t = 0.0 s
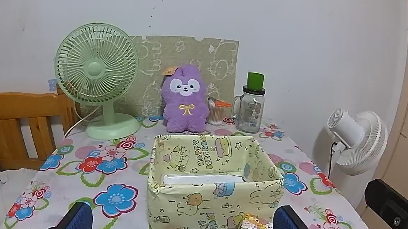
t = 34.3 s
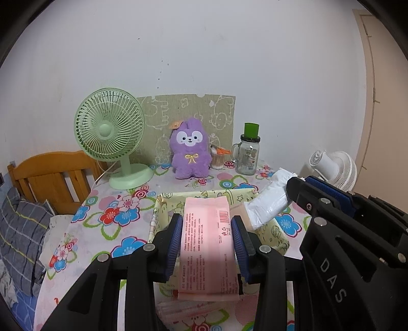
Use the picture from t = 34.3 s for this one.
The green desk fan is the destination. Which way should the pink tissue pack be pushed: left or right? left
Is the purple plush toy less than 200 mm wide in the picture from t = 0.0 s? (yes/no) yes
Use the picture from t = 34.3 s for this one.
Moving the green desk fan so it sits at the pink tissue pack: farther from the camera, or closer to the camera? closer
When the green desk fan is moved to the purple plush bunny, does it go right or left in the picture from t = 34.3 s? right
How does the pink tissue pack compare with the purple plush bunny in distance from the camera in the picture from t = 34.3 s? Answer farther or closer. closer
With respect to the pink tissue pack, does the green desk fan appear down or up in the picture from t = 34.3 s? up
